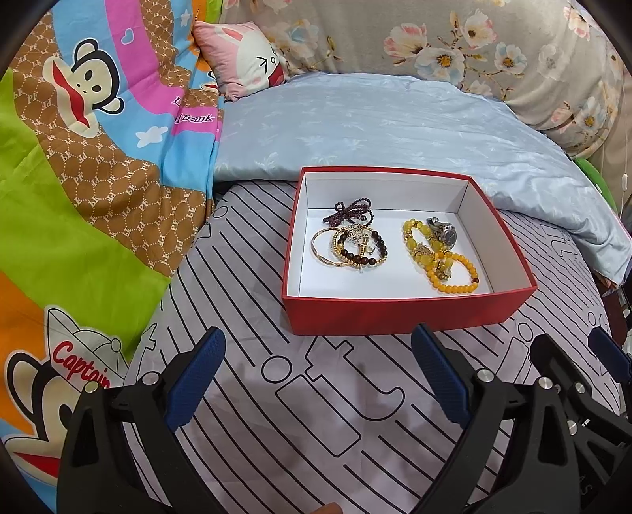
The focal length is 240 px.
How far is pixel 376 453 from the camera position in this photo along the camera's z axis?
0.140 meters

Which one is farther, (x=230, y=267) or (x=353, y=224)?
(x=353, y=224)

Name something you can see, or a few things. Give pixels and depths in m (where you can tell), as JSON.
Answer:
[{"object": "small pink rabbit pillow", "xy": [241, 59], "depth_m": 0.579}, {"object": "silver watch", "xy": [444, 233], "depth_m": 0.258}, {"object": "red box", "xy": [395, 316], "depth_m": 0.176}, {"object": "striped sheet", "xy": [316, 415], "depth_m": 0.165}, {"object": "yellow bead bracelets", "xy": [442, 261]}, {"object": "dark purple bead string", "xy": [350, 212]}]

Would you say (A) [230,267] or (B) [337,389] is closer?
(B) [337,389]

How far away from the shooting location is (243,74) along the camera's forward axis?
0.614 meters

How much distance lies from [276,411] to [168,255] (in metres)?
0.280

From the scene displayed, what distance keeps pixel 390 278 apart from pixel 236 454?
22.4cm

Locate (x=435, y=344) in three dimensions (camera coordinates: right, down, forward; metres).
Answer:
(0.047, 0.035, 0.084)

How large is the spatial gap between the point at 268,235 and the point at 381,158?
0.693 feet

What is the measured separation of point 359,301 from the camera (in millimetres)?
158

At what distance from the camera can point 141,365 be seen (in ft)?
0.599

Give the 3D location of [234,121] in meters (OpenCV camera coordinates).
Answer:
(-0.192, -0.319, 0.489)

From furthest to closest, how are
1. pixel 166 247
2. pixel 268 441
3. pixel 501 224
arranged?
pixel 166 247 → pixel 501 224 → pixel 268 441

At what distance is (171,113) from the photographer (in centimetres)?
35.5

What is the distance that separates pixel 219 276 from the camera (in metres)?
0.254

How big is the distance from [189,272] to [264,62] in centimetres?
81.8

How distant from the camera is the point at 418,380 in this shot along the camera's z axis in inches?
6.97

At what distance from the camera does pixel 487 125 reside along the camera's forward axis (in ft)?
1.764
